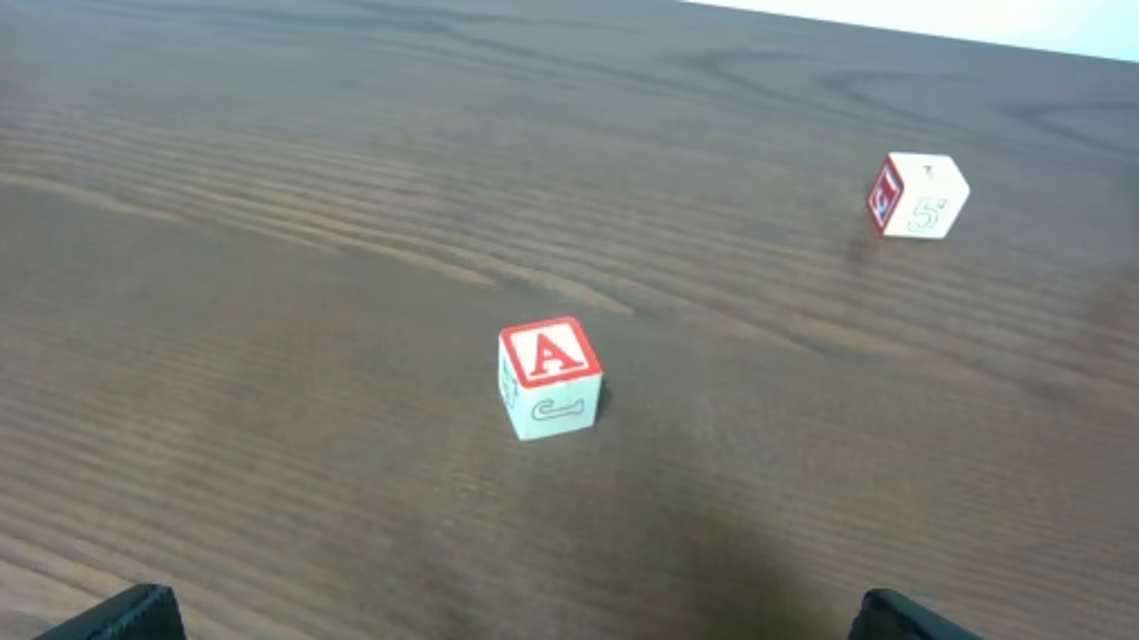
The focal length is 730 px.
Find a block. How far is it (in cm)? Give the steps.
Position in the image: (551, 370)
Opposite edges: (539, 323), (561, 433)
Size in the image = √((561 - 539)² + (433 - 323)²) = 112 px
True size ≈ 4.1 cm
Depth = focal length × true size / size in the image = 730 × 4.1 / 112 = 26.7 cm
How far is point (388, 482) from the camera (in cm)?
25.4
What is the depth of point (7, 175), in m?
0.371
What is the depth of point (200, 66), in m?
0.455
